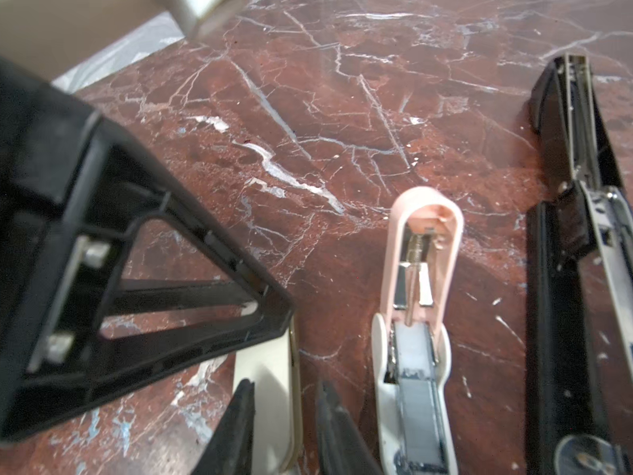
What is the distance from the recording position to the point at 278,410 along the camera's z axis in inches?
3.64

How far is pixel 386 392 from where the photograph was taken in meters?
0.121

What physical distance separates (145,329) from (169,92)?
0.269 meters

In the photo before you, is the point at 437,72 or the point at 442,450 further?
the point at 437,72

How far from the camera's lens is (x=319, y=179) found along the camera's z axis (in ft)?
0.687

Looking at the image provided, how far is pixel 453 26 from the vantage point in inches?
13.58

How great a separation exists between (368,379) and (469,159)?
169 mm

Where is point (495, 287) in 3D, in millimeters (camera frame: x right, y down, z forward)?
(96, 26, 160)

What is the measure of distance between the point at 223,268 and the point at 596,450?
0.149 m

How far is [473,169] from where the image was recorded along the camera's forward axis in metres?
0.211

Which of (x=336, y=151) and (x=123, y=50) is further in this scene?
(x=123, y=50)

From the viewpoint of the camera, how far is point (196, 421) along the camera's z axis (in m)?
0.122

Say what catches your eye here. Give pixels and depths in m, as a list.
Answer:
- pink stapler (421, 254): 0.114 m

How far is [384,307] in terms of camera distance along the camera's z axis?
0.408 ft

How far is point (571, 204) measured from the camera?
0.159 m

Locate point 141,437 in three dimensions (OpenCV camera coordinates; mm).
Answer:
(-84, 90, 117)

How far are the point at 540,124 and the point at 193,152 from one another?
10.96 inches

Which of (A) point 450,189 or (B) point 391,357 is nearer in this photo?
(B) point 391,357
